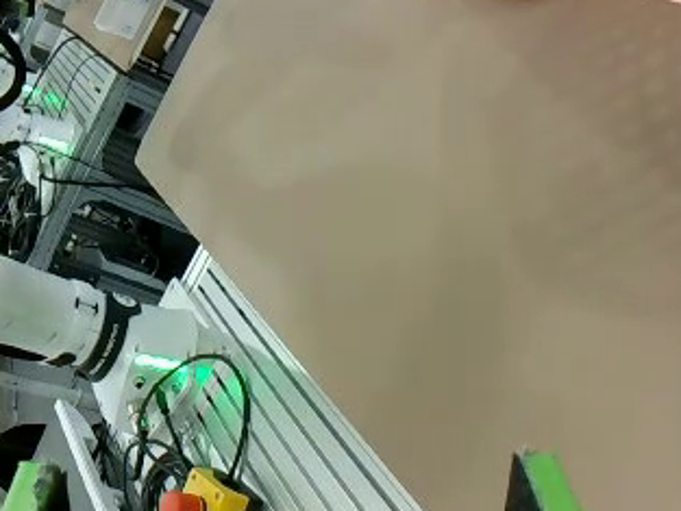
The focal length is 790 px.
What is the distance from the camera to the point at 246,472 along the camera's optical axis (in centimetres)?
92.5

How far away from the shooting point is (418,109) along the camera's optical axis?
0.668m

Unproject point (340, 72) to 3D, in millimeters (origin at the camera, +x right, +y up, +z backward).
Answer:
(2, 186, -787)

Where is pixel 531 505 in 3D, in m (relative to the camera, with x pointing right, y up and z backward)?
(0.032, -0.040, -0.121)

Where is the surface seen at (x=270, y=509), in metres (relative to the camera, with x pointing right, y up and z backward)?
(-0.076, -0.290, -0.862)

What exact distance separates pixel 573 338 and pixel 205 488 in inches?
21.18

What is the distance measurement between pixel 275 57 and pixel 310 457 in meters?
0.464

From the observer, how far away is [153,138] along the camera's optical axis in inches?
44.70

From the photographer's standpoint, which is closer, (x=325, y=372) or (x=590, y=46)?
(x=590, y=46)

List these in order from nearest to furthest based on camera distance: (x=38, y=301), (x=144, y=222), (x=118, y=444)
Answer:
(x=38, y=301)
(x=118, y=444)
(x=144, y=222)

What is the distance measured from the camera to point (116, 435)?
1.195 metres

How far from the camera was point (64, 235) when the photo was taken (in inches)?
89.83

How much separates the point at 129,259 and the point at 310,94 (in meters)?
1.706

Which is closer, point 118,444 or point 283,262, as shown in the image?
point 283,262

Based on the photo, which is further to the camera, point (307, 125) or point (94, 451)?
point (94, 451)

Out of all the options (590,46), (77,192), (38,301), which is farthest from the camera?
(77,192)

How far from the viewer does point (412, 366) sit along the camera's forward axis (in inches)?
22.42

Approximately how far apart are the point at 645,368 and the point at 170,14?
5.857 ft

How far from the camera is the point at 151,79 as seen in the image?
1.951 m

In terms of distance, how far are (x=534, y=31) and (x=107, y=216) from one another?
1.926 meters

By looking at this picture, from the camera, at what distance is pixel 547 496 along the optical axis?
0.394 feet

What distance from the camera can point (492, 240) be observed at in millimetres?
552

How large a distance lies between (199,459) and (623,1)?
77.5cm
